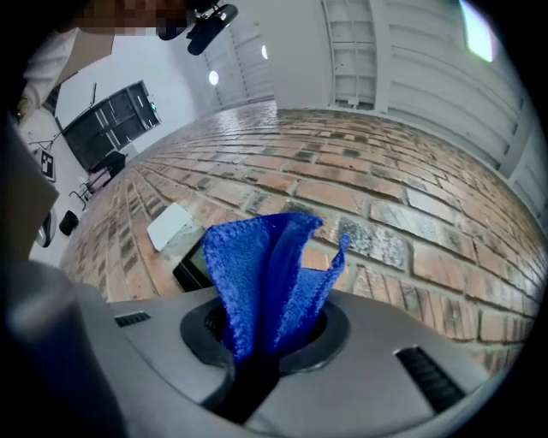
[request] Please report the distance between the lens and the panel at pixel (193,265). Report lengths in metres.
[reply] About 0.142 m.
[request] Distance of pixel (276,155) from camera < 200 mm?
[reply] No.
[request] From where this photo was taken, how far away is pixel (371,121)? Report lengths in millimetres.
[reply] About 468 mm.
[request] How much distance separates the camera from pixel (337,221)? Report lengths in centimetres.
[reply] About 16.5 cm.
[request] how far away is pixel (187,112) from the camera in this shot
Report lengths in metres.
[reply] About 3.118 m.
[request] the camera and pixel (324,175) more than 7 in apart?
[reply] Yes.
